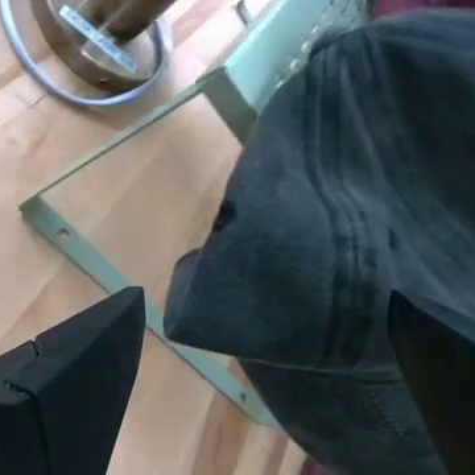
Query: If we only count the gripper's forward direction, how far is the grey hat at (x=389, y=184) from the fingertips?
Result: 3.5 centimetres forward.
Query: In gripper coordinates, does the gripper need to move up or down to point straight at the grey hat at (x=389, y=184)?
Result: It's up in the gripper's frame.
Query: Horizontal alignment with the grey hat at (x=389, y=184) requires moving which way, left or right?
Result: My answer: right.
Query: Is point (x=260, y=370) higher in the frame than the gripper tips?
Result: No.
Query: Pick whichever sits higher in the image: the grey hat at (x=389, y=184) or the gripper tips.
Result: In the image, the grey hat at (x=389, y=184) appears higher than the gripper tips.
